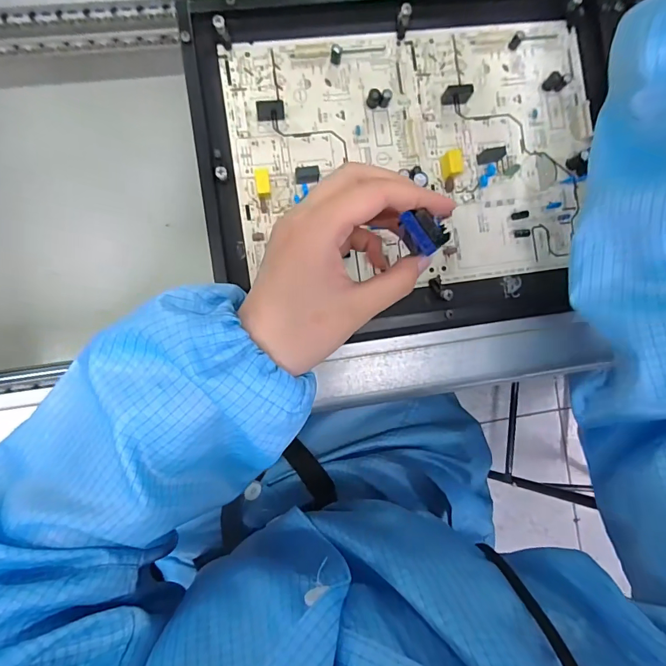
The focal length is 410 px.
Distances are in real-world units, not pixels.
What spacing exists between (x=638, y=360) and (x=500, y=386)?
0.906 meters

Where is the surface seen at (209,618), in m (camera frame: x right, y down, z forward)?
(-0.066, 0.152, 0.216)

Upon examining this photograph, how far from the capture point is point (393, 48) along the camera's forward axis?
0.319m

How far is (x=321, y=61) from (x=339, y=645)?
371 mm

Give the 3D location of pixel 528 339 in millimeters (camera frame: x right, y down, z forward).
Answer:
(155, 5, 321)

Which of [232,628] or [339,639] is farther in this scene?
[232,628]

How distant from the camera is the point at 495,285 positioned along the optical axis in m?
0.324

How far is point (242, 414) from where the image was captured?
0.623 feet

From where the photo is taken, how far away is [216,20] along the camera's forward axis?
292mm

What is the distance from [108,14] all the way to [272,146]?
15.5 centimetres

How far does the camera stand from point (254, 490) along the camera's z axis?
1.396ft

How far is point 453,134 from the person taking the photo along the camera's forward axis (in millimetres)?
322

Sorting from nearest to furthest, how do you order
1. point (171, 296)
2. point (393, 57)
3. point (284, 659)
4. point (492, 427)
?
point (284, 659) < point (171, 296) < point (393, 57) < point (492, 427)

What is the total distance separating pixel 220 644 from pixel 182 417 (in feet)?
0.379

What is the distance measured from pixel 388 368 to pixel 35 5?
0.367 meters

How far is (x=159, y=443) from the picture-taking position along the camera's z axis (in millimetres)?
211

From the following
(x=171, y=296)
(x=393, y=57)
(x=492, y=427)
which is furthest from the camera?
(x=492, y=427)

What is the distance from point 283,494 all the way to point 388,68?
39.8cm

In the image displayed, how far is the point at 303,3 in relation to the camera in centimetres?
30.9

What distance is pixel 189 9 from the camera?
0.295 meters

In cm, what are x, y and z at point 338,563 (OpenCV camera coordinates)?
(0.3, 13.8, 24.3)

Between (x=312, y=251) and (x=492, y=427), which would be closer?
(x=312, y=251)

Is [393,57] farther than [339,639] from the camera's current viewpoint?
Yes
